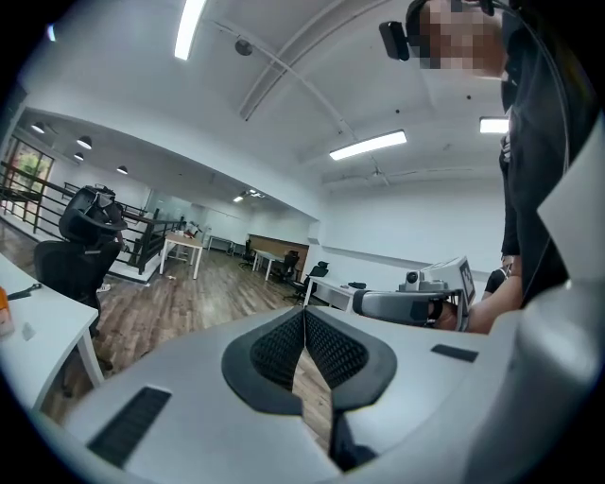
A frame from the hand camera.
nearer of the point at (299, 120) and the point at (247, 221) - the point at (299, 120)
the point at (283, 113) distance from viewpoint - 2.04 m
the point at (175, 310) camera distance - 1.35 m
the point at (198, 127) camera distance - 1.77 m
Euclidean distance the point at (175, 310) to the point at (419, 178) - 4.50 m
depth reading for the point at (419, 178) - 2.17 m
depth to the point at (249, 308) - 2.22 m
